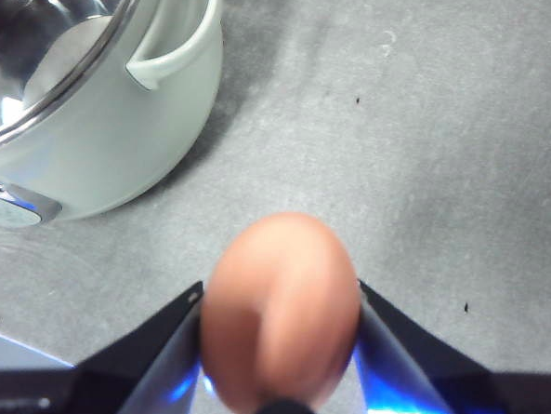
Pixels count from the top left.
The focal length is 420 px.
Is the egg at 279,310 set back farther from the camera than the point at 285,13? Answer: nope
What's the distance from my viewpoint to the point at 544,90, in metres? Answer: 0.293 metres
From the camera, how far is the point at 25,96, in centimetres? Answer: 36.8 centimetres
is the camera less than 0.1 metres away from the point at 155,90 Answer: nope
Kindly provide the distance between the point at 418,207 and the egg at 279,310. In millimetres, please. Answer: 224 millimetres
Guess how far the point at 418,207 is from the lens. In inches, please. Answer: 11.5 inches
